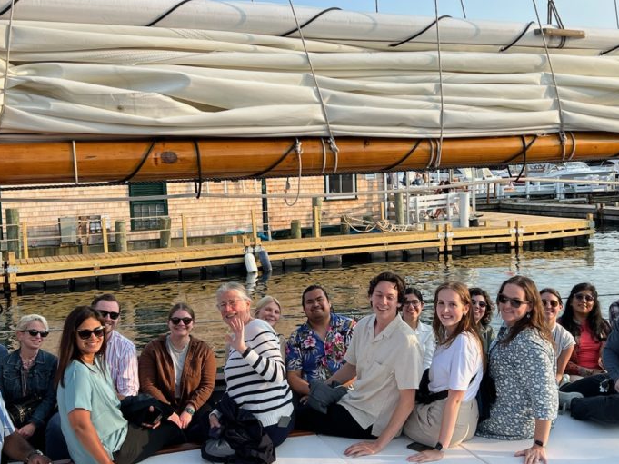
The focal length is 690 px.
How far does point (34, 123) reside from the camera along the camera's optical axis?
3.56 metres

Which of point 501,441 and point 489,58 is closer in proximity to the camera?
point 501,441

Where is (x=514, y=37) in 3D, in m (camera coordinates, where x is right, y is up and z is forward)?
(1.42, 1.35, 4.68)

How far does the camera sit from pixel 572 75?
15.3 ft

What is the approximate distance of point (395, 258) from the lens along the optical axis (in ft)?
76.6

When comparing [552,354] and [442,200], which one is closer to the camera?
[552,354]

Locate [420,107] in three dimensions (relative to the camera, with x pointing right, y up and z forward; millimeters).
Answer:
(690, 774, 4226)

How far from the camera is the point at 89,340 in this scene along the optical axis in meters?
3.39

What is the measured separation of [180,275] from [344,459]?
58.0 ft

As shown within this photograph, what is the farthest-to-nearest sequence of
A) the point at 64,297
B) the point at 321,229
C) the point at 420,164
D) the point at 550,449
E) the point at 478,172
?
1. the point at 478,172
2. the point at 321,229
3. the point at 64,297
4. the point at 420,164
5. the point at 550,449

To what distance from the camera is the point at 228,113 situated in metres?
3.78

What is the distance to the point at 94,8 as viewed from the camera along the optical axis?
379 centimetres

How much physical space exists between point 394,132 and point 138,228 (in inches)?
784

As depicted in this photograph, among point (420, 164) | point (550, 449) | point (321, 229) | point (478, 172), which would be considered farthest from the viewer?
point (478, 172)

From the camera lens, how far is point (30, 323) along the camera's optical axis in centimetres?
429

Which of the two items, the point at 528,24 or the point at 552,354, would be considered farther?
the point at 528,24

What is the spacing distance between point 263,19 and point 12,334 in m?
12.8

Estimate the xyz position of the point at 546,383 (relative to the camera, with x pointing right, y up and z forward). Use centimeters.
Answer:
(123, -79, 354)

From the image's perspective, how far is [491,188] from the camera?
4586cm

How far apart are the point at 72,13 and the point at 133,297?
49.8 feet

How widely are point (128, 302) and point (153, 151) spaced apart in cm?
1444

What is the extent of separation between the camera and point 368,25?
431cm

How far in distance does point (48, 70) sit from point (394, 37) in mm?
2111
